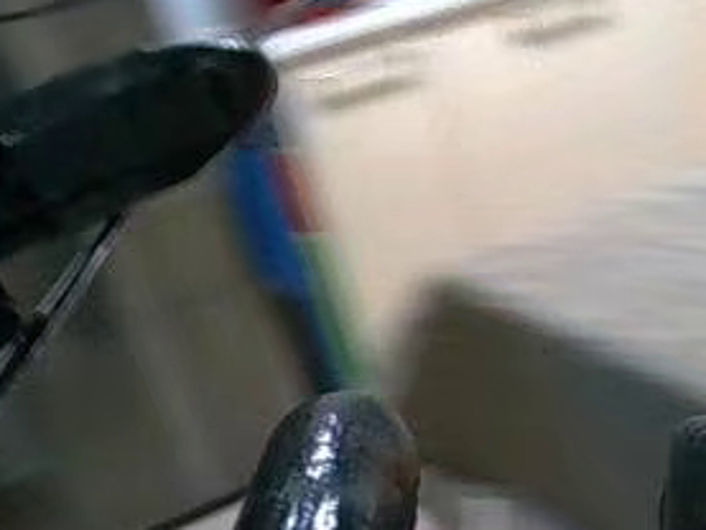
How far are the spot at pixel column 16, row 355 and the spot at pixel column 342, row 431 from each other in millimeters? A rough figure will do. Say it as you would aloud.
one hundred sixty-three millimetres

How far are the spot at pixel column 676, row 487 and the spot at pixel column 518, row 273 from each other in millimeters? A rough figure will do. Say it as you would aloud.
two hundred ninety-one millimetres

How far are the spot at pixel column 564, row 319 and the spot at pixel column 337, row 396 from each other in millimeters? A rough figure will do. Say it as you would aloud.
two hundred forty-six millimetres

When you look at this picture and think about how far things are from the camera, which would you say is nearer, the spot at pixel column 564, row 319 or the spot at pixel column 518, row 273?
the spot at pixel column 564, row 319

